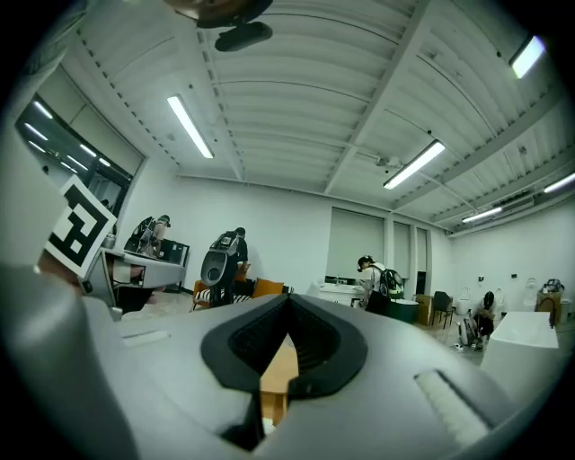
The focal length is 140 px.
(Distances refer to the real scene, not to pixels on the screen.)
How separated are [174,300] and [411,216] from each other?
555.3 centimetres

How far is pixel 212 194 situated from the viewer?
2.865 meters

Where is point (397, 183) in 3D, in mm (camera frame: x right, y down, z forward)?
(1682, -682, 1722)

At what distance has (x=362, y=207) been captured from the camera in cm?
297.4

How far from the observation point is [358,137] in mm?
1368

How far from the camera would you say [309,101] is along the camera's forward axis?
119.6 cm

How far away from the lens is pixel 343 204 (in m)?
2.965

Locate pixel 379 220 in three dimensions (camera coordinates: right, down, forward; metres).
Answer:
(2.244, -0.174, 3.003)

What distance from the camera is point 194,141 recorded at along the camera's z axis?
1.554m

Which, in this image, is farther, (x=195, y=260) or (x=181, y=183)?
(x=181, y=183)

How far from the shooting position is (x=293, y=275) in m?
2.588

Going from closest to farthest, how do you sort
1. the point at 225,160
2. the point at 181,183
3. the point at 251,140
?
the point at 251,140 < the point at 225,160 < the point at 181,183

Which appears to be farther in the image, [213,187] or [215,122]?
[213,187]

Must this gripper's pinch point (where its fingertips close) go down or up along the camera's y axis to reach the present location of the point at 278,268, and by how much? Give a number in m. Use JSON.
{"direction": "down", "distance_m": 0.750}

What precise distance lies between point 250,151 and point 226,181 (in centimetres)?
114.0

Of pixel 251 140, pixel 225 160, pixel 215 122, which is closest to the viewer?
pixel 215 122

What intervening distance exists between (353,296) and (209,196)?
11.829 ft

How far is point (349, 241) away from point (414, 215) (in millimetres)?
2013

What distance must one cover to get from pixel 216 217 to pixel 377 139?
3210mm

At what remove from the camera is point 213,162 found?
261.0cm

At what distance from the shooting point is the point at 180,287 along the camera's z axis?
2310 millimetres

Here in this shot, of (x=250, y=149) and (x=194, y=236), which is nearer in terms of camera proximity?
(x=250, y=149)

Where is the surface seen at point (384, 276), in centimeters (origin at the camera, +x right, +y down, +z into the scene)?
(132.5, 68.1, 160.9)

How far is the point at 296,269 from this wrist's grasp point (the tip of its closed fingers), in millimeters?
2631

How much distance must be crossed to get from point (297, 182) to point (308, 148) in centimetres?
96.3

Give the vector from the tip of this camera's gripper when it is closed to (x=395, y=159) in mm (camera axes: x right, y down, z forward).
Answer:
(1401, -946, 1287)

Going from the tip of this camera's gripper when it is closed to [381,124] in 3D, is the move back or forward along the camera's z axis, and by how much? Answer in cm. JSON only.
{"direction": "forward", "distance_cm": 109.6}
